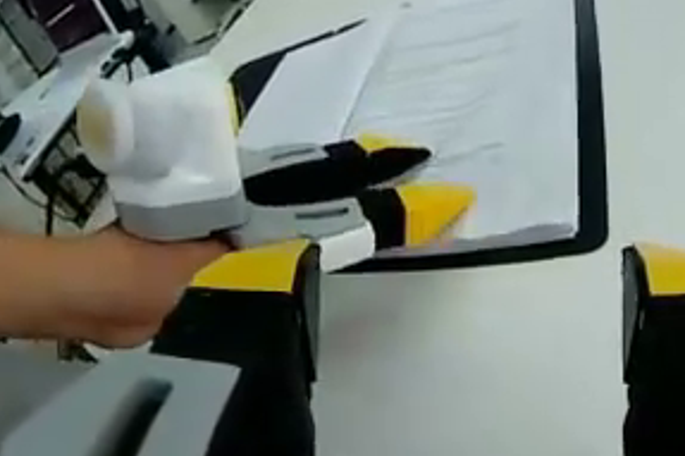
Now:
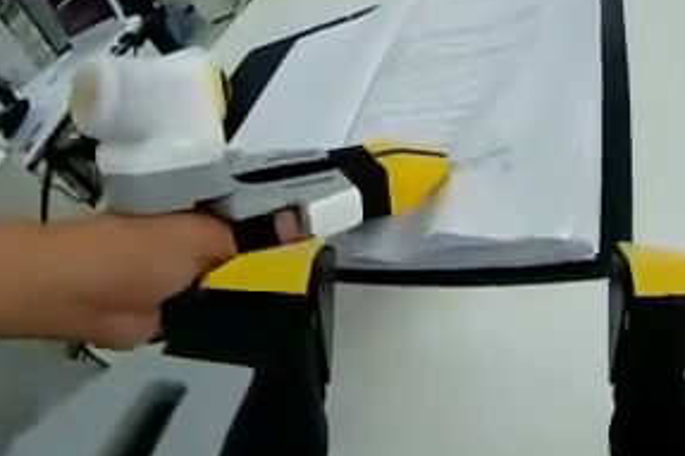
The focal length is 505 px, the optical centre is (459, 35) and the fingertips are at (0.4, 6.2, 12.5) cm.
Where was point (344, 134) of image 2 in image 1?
[337, 137]
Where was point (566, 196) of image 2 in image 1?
[549, 188]
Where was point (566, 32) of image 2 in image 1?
[545, 41]
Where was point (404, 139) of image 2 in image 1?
[394, 139]
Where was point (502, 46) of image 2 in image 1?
[485, 55]
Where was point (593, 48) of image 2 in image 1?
[568, 54]
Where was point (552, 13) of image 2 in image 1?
[532, 24]
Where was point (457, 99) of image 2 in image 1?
[443, 103]
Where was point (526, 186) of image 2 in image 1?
[511, 179]
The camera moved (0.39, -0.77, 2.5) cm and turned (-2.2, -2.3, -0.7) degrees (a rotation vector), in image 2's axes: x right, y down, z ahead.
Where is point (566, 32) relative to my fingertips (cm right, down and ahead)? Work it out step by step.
Same point in image 1: (545, 41)
Lens distortion: small
With the camera's turn undone = (545, 41) rotated by (2.2, 2.3, 0.7) degrees = (566, 23)
Shift in y = 23 − 32 = -9 px, too small to triangulate
Depth ≈ 34.4 cm
Right of the camera = (x − centre x) × depth ÷ focal length = (566 − 459) × 34.4 ÷ 505 = 7.3 cm
Down from the camera = (y − centre y) × depth ÷ focal length = (32 − 35) × 34.4 ÷ 505 = -0.2 cm
From the fingertips = (right, down, depth) − fingertips = (7.3, -0.2, 34.4) − (0.4, 6.2, 12.5) = (6.9, -6.4, 21.9) cm
Is that point where the fingertips would close? no
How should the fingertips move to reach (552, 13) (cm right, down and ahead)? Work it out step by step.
Same point in image 1: (532, 24)
Lens distortion: too large to triangulate
Depth ≈ 37.1 cm
Right of the camera = (x − centre x) × depth ÷ focal length = (552 − 459) × 37.1 ÷ 505 = 6.8 cm
Down from the camera = (y − centre y) × depth ÷ focal length = (13 − 35) × 37.1 ÷ 505 = -1.6 cm
From the fingertips = (right, down, depth) − fingertips = (6.8, -1.6, 37.1) − (0.4, 6.2, 12.5) = (6.4, -7.8, 24.6) cm
Is that point where the fingertips would close? no
